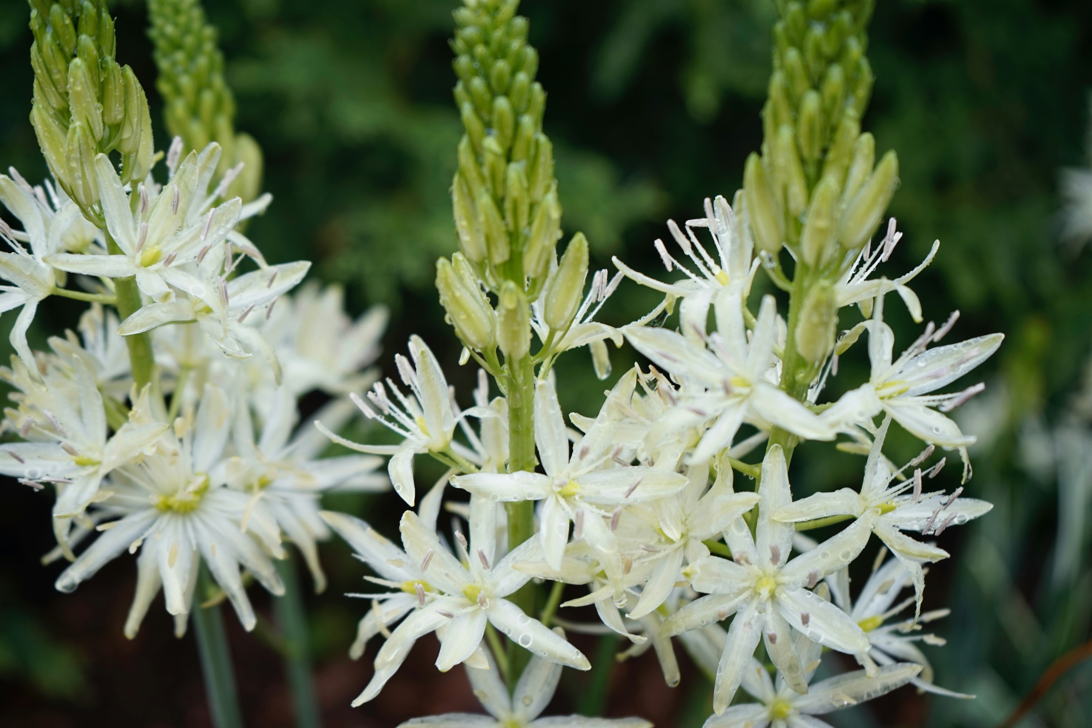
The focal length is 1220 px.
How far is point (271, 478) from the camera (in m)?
0.34
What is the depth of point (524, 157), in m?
0.28
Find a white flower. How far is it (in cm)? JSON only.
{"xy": [770, 592], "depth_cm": 28.3}
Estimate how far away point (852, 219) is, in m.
0.27
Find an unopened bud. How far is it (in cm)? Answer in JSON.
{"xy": [869, 203], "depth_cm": 26.5}
